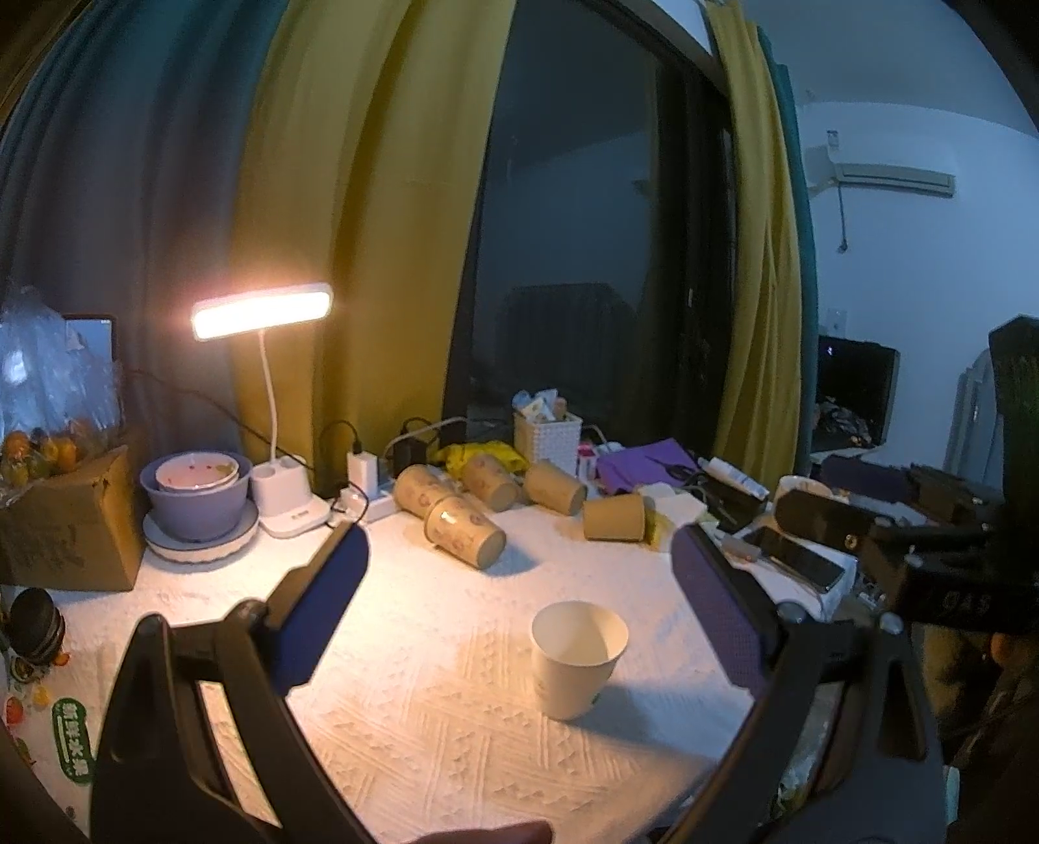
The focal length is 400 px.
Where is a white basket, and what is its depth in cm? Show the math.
Location: (546, 441)
Edges: (514, 436), (578, 444)
Size in pixels = sqrt((578 - 514)^2 + (444 - 436)^2) = 64 px
Real size ≈ 12.0 cm
Depth = focal length * real size / size in pixels = 400 * 12.0 / 64 = 75.0 cm
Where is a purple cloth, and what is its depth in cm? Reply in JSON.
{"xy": [622, 470], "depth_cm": 71.5}
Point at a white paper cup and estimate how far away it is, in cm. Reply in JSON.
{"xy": [578, 640], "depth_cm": 28.3}
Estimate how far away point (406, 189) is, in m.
0.497
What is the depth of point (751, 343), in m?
1.115
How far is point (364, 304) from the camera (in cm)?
53.3
